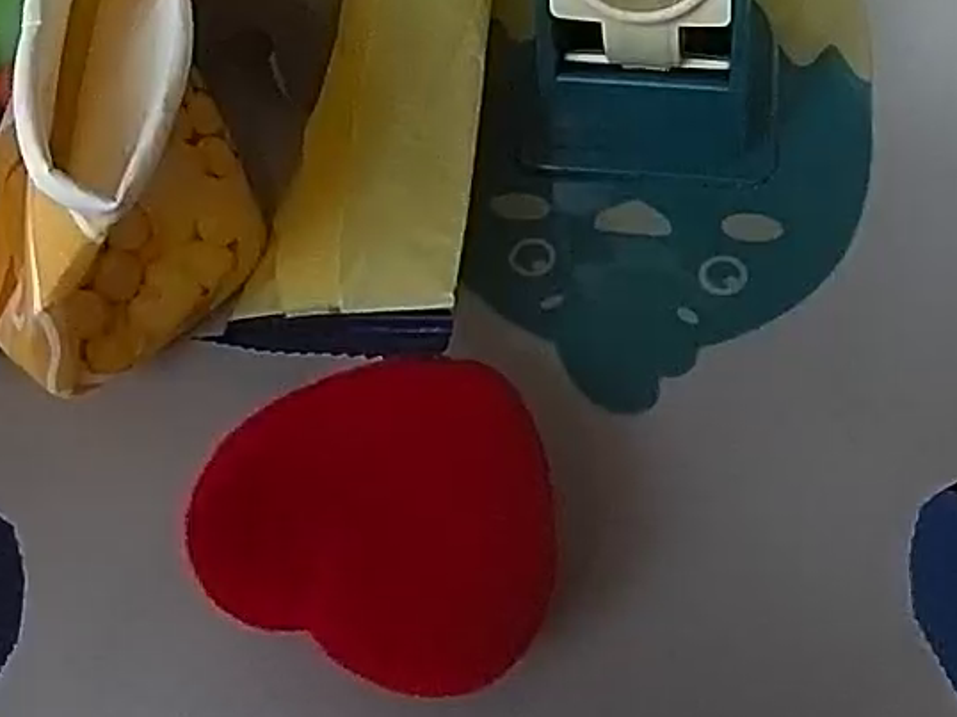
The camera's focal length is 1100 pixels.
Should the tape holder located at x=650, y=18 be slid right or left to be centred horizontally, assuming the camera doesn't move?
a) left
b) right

a) left

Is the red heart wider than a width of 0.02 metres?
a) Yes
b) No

a) Yes

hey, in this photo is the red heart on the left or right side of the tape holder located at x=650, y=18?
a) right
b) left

b) left

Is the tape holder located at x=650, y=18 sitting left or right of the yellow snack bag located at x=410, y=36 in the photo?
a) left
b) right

b) right

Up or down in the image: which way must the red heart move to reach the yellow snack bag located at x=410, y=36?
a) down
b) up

b) up

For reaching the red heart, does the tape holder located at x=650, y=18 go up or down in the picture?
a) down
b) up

a) down

